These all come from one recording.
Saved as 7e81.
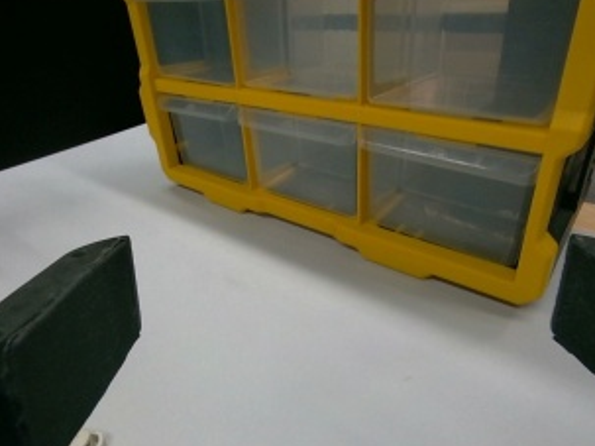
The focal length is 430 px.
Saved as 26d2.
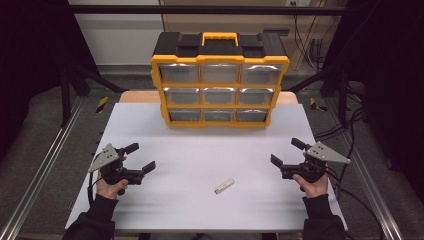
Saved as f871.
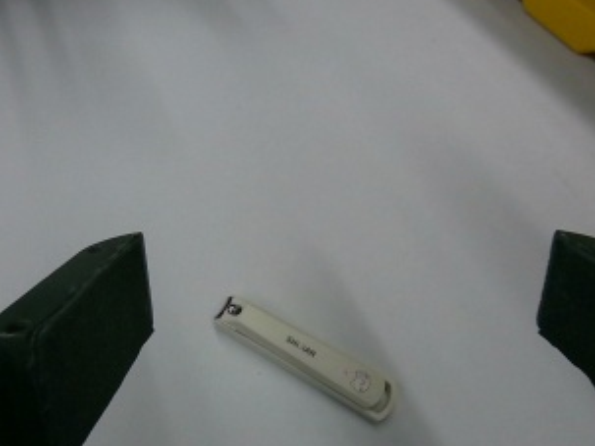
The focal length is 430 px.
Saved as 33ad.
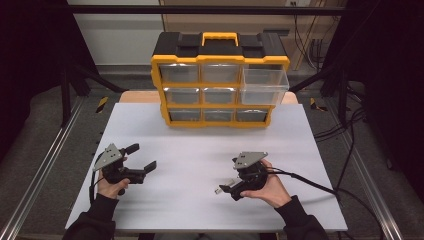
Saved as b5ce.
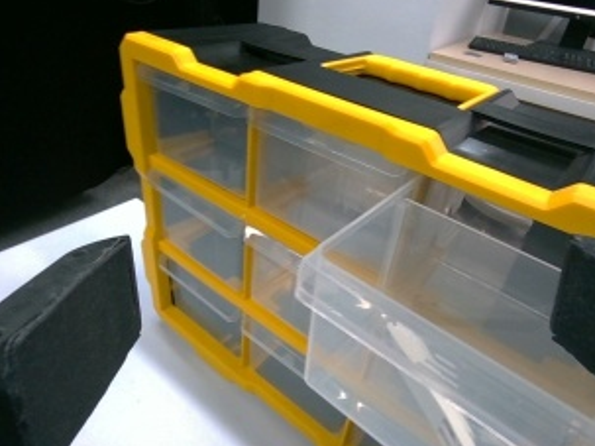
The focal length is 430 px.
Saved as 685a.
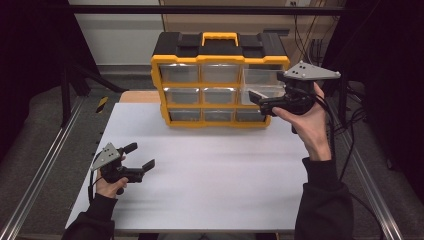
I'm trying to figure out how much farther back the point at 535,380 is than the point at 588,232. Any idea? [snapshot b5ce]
48 millimeters
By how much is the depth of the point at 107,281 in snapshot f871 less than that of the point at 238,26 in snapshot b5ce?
316 millimeters
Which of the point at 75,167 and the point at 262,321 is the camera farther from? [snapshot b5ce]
the point at 75,167
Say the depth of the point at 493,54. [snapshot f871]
258 millimeters
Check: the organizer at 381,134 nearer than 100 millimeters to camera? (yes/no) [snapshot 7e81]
no
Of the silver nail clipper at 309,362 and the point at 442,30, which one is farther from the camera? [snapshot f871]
the point at 442,30
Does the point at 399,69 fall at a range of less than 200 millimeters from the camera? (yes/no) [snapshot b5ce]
no
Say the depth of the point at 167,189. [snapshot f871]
202 millimeters
